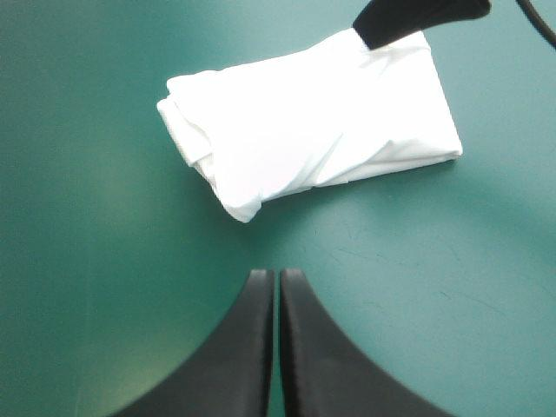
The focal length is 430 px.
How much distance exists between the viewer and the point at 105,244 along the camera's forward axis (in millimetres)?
427

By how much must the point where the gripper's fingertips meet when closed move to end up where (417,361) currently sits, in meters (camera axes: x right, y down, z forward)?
(0.114, 0.110, 0.231)

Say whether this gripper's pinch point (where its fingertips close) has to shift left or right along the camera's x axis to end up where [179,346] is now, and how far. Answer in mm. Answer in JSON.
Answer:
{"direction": "left", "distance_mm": 86}

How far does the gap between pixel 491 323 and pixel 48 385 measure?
0.385m

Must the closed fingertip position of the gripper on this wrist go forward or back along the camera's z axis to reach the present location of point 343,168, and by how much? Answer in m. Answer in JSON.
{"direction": "forward", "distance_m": 0.266}

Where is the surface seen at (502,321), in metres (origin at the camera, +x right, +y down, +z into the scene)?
(0.185, 0.109, 0.352)

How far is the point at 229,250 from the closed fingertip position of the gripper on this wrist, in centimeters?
29.1

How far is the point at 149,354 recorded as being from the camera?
1.258 ft

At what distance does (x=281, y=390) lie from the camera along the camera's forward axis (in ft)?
1.170

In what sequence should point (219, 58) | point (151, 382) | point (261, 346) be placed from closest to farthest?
point (261, 346), point (151, 382), point (219, 58)

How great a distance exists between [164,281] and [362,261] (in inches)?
7.27

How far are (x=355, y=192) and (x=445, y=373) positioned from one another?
167 mm

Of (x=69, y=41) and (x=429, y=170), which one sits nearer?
(x=429, y=170)

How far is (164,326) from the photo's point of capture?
39.1cm

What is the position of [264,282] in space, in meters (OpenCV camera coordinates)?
(-0.002, 0.024, 0.105)

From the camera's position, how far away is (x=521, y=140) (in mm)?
402

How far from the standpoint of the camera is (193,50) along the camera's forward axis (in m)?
0.496

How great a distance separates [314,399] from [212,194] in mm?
374

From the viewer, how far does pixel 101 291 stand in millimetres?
410

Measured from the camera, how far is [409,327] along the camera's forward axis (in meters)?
0.360

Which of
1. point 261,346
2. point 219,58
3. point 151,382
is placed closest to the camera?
point 261,346

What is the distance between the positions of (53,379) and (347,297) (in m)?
0.272

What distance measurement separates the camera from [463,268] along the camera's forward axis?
14.61 inches

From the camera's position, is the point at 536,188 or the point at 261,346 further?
the point at 536,188

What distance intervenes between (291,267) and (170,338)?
0.125m

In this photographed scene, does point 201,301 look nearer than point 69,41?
Yes

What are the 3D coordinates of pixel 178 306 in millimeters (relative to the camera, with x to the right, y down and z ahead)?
(-88, 109, 395)
